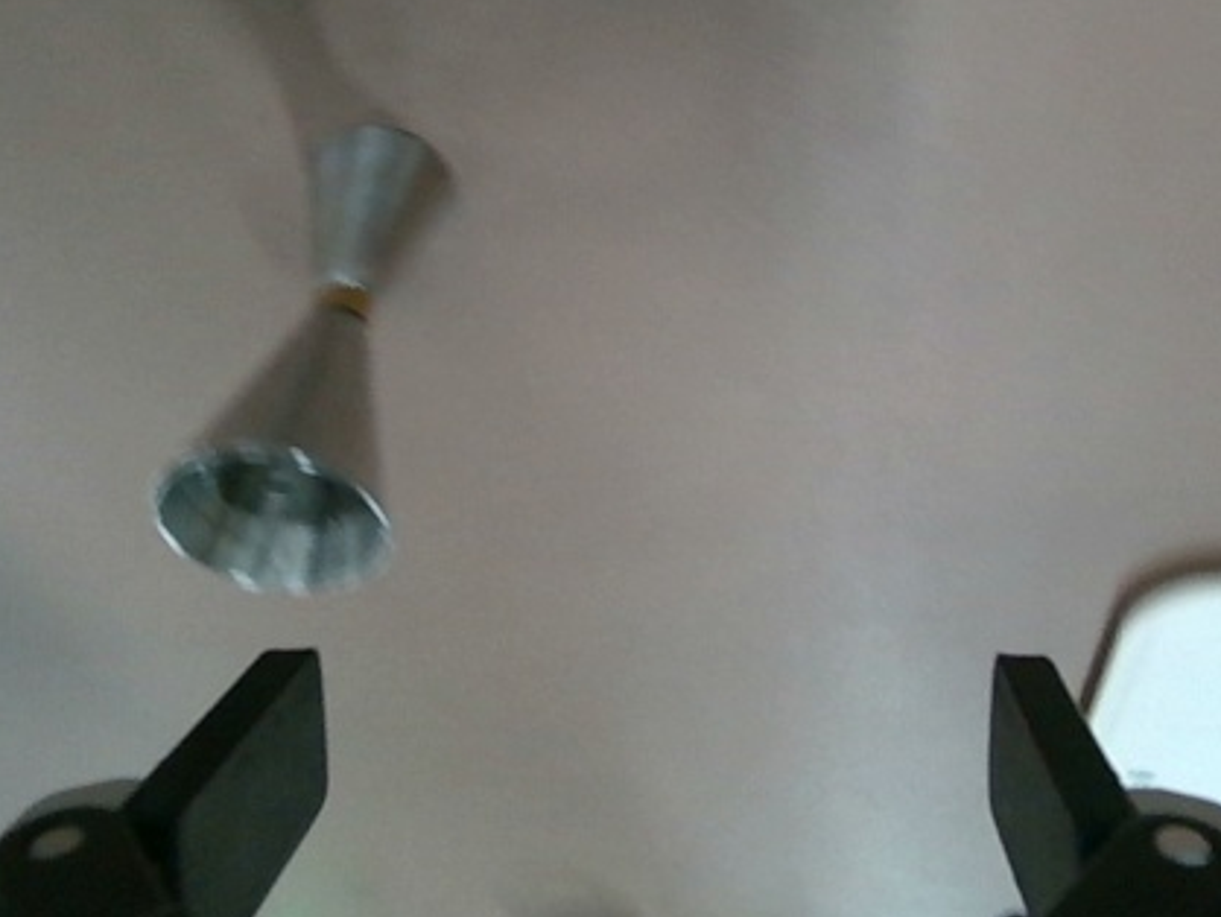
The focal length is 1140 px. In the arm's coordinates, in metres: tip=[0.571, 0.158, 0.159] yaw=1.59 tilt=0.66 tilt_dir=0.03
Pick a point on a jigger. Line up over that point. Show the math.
Jigger: at (328, 384)
Spot straight below the gripper: (674, 81)
Gap right in the picture ≈ -0.074 m
Gap up in the picture ≈ -0.023 m
Picture right, in the arm's axes = (cos(yaw), sin(yaw)) = (cos(1.59), sin(1.59)) = (-0.019, 1.000)
Picture up, in the arm's axes = (-sin(yaw), cos(yaw)) = (-1.000, -0.019)
Move = gap right × picture right + gap up × picture up = -0.074 × (-0.019, 1.000) + (-0.023) × (-1.000, -0.019) = (0.024, -0.074) m
New position = tip + move = (0.571, 0.158) + (0.024, -0.074) = (0.595, 0.084) m
Distance to move = √(0.024² + (-0.074)²) = 0.078 m
Lined up before the move (within 0.02 m)? 0.078 ≥ 0.02, so no
